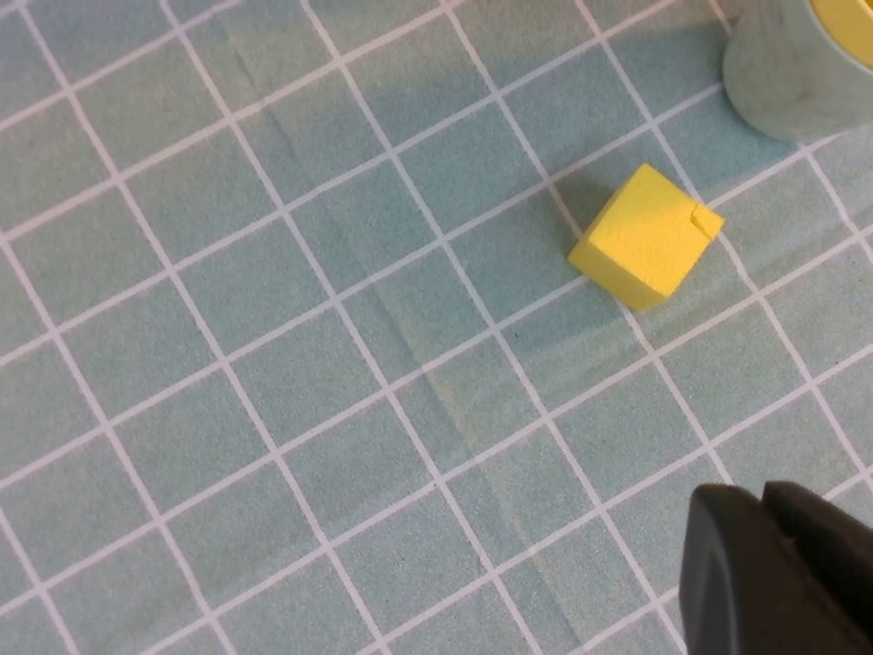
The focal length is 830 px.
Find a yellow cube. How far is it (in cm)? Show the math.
Position in the image: (644, 242)
Opposite edges: (608, 290), (683, 191)
Apparent span = sqrt((683 - 608)^2 + (290 - 191)^2) = 124 px
True span ≈ 4.6 cm
Distance from the camera = focal length * true span / apparent span = 830 * 4.6 / 124 = 30.8 cm
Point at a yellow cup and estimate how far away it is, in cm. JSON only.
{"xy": [847, 19], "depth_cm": 24.7}
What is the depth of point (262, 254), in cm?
32.5
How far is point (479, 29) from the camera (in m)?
0.340
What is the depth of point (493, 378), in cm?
32.3
